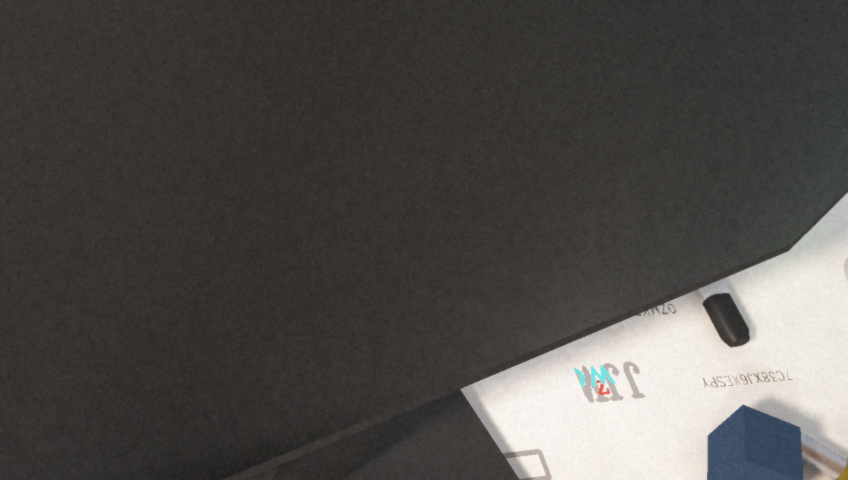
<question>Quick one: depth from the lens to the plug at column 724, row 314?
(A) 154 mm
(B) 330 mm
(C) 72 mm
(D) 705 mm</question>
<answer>D</answer>
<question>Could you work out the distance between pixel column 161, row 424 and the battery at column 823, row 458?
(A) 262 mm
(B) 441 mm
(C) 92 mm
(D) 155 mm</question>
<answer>B</answer>
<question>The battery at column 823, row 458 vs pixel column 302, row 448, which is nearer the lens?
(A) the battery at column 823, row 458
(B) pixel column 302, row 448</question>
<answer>B</answer>
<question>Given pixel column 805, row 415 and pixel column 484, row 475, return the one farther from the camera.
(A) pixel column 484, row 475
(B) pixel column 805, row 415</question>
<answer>B</answer>
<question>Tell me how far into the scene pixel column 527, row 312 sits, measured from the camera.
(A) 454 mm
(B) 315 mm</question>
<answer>A</answer>
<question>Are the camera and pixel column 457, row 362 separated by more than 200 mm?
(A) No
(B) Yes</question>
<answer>B</answer>
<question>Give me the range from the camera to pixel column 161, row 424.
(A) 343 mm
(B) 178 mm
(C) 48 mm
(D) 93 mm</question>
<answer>A</answer>
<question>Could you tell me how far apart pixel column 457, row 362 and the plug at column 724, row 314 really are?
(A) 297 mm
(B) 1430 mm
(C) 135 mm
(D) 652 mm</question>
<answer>A</answer>
